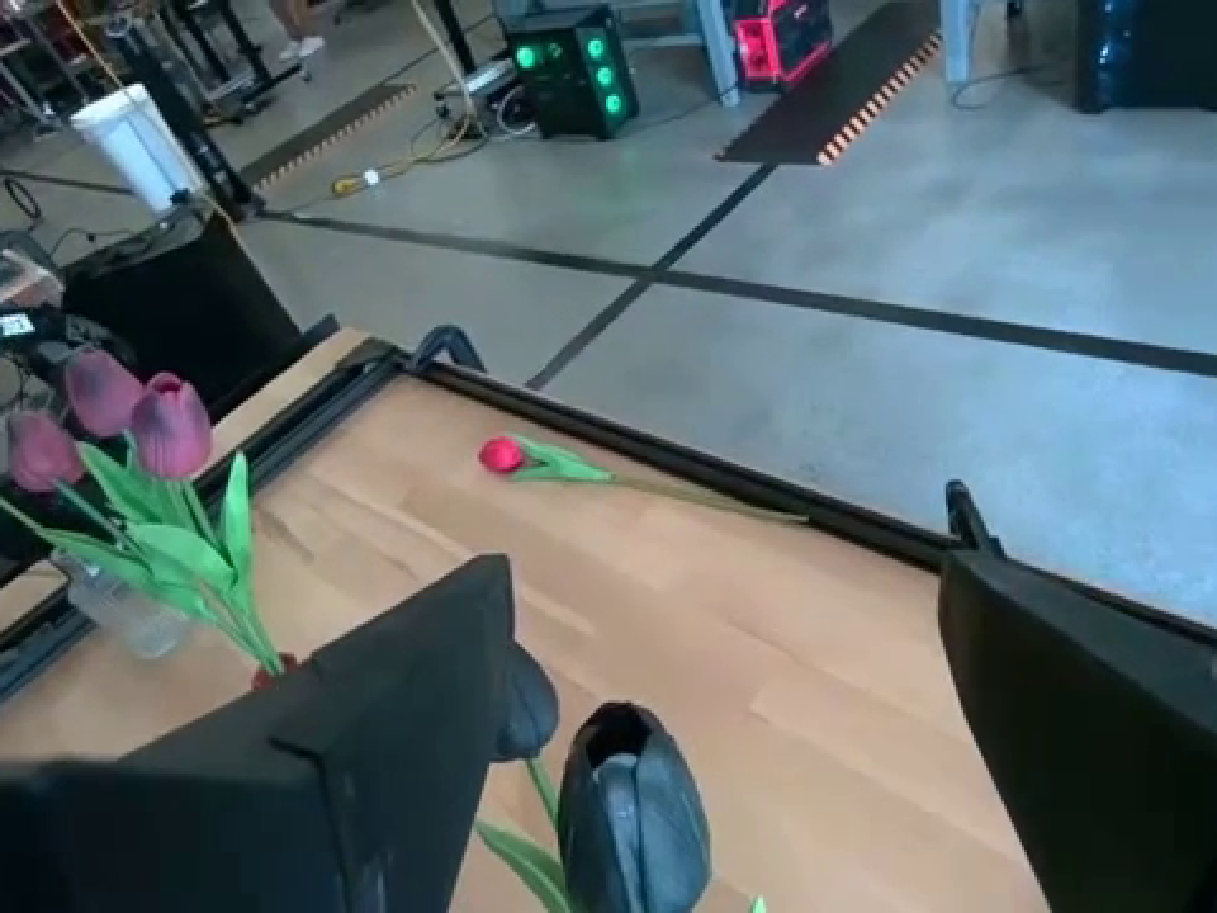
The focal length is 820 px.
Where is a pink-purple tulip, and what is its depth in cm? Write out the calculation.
Location: (171, 427)
Opposite edges: (171, 374), (171, 478)
Span in the image = 478 - 374 = 104 px
True span ≈ 4.7 cm
Distance = focal length × true span / span in the image = 820 × 4.7 / 104 = 37.1 cm
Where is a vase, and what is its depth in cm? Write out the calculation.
Location: (148, 625)
Opposite edges: (69, 584), (177, 645)
Span in the image = √((177 - 69)² + (645 - 584)²) = 124 px
True span ≈ 10.6 cm
Distance = focal length × true span / span in the image = 820 × 10.6 / 124 = 70.1 cm
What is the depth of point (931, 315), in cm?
203.6
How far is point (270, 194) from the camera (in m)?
4.49
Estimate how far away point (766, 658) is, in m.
0.55
